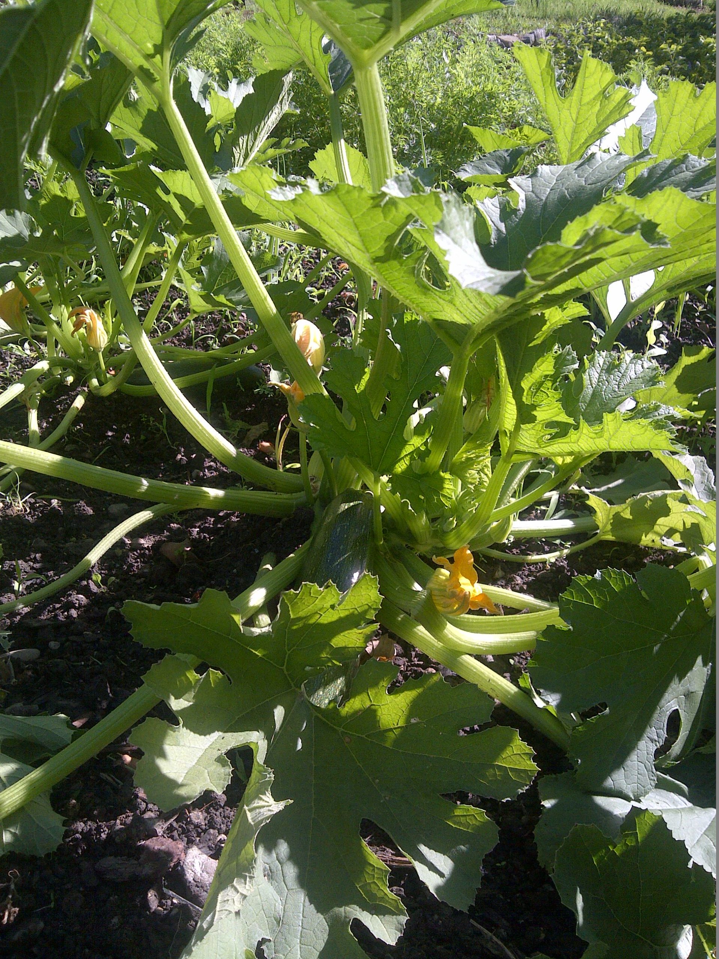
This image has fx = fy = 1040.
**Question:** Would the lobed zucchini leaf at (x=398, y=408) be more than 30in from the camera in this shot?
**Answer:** Yes.

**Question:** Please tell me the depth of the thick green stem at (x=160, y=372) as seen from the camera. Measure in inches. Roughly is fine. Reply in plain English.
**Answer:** Relative to the camera, the thick green stem at (x=160, y=372) sits at a depth of 43in.

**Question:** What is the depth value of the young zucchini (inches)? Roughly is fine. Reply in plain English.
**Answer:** From where the picture was taken, the young zucchini is about 42in away.

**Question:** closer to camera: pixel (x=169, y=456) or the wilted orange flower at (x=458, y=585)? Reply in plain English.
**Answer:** Checking pixel (x=169, y=456) against the wilted orange flower at (x=458, y=585), the one with less depth is the wilted orange flower at (x=458, y=585).

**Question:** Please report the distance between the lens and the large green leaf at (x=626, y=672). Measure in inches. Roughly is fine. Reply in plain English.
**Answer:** The estimated depth of the large green leaf at (x=626, y=672) from the camera is 37in.

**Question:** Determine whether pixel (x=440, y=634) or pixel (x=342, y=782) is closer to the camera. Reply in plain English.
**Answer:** Looking at pixel (x=440, y=634) and pixel (x=342, y=782), what sits nearer the lens is pixel (x=342, y=782).

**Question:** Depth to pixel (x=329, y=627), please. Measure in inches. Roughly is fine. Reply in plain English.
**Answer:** Along the camera's viewing axis, pixel (x=329, y=627) is 35in out.

